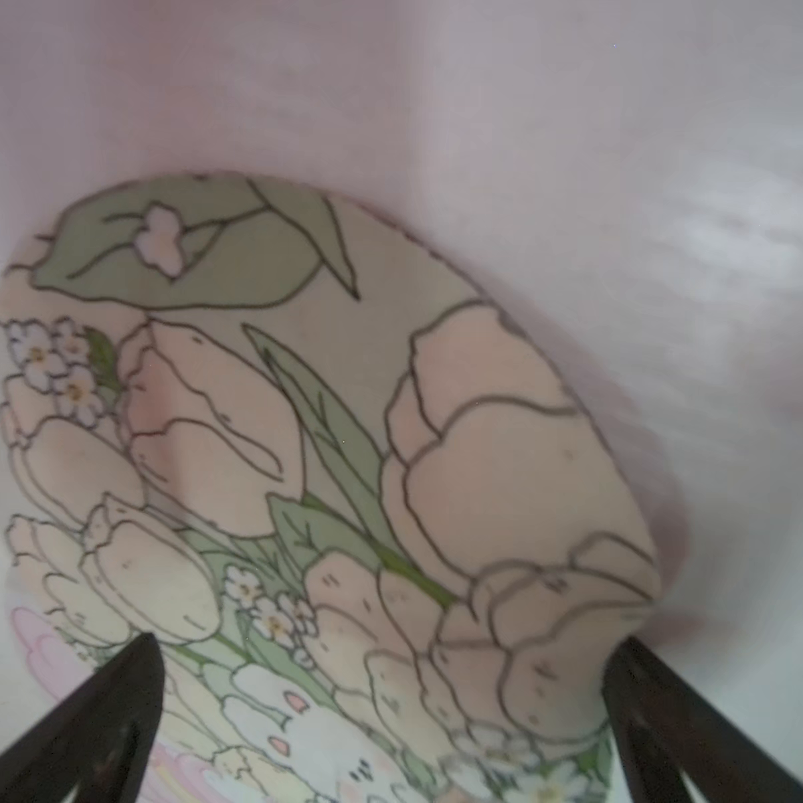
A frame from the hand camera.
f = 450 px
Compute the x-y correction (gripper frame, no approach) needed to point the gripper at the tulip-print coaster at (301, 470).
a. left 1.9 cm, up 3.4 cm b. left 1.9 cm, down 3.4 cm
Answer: a
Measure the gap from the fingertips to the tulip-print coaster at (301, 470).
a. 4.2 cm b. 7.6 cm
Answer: a
